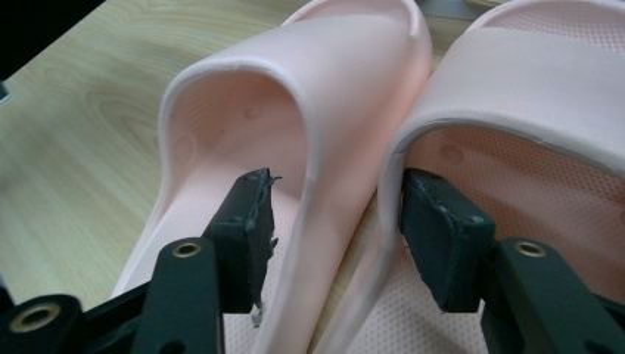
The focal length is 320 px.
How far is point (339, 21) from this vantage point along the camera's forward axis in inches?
5.39

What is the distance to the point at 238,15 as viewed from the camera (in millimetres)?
287

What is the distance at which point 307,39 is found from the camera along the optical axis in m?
0.113

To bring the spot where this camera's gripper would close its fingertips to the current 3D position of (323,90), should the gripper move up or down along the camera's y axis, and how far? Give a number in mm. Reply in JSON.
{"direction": "up", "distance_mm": 35}

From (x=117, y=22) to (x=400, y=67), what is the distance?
1.142ft

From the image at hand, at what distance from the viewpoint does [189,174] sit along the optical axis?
0.168 metres

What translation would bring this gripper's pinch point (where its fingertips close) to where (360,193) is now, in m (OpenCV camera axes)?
(0.010, 0.000, 0.013)

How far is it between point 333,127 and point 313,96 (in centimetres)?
2.0

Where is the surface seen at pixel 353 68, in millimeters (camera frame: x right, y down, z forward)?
(16, -41, 122)

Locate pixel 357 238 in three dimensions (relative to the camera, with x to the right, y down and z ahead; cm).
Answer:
(2.2, 2.9, 15.2)

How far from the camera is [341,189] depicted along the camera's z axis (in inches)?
4.19

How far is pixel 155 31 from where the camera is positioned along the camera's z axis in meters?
0.314

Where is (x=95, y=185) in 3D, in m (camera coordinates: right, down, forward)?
(-0.151, 0.006, 0.222)

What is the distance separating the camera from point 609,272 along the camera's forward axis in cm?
9.9

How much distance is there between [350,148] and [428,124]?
30 millimetres

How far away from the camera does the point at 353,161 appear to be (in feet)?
0.351

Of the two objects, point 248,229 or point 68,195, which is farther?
point 68,195

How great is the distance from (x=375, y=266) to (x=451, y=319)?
0.028 meters

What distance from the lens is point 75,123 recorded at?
0.268 m

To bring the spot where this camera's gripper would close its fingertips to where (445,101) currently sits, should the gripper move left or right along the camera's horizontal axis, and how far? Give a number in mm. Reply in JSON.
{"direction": "right", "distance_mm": 23}

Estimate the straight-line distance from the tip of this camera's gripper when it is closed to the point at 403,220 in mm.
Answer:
25

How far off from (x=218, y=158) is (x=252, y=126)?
26mm

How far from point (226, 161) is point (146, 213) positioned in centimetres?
6.7

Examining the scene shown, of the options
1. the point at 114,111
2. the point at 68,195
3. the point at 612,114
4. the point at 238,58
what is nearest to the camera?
the point at 612,114

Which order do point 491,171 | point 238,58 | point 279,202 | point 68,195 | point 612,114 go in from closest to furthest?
point 612,114, point 238,58, point 491,171, point 279,202, point 68,195

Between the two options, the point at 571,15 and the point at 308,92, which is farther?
the point at 571,15
